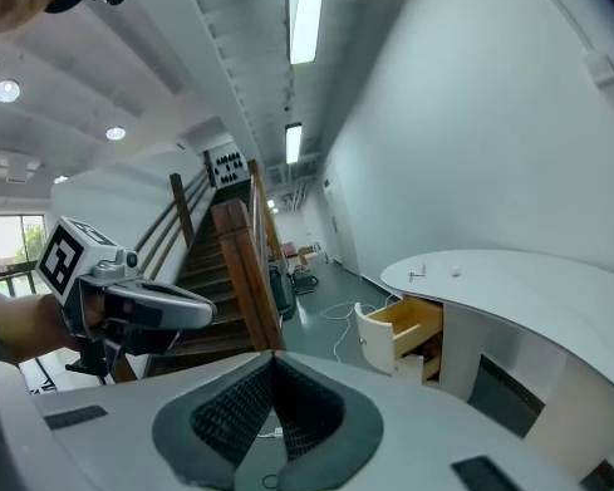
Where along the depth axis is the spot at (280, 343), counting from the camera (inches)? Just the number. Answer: 37.9
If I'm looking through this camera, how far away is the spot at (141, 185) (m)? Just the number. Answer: 1.974
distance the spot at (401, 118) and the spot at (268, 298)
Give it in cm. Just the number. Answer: 153.3
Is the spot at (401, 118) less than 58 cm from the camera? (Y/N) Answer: N
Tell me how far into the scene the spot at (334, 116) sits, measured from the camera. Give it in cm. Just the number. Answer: 231.3
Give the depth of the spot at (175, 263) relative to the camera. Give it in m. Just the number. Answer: 2.277
